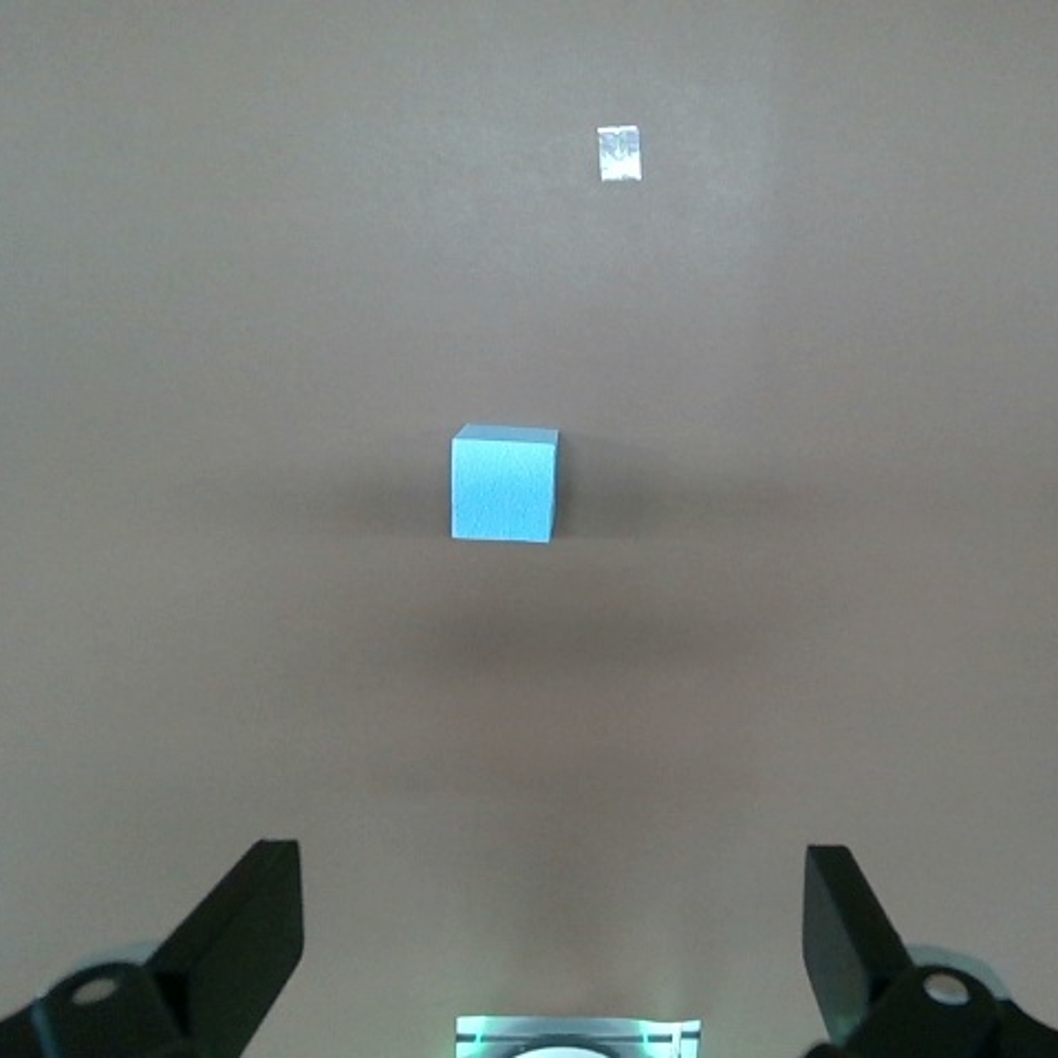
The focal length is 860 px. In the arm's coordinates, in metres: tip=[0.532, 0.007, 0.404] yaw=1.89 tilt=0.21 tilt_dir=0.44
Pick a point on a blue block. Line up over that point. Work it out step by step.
Blue block: pixel (503, 463)
Spot straight below the gripper: (576, 450)
Error right in the image ≈ -0.042 m
Error up in the image ≈ 0.004 m
Image right, in the arm's axes = (cos(yaw), sin(yaw)) = (cos(1.89), sin(1.89)) = (-0.314, 0.949)
Image up, in the arm's axes = (-sin(yaw), cos(yaw)) = (-0.949, -0.314)
Move = error right × image right + error up × image up = -0.042 × (-0.314, 0.949) + 0.004 × (-0.949, -0.314) = (0.009, -0.041) m
Goal = tip + move = (0.532, 0.007) + (0.009, -0.041) = (0.541, -0.034) m
Length of the move = √(0.009² + (-0.041)²) = 0.042 m
Lined up before the move (within 0.02 m)? 0.042 ≥ 0.02, so no
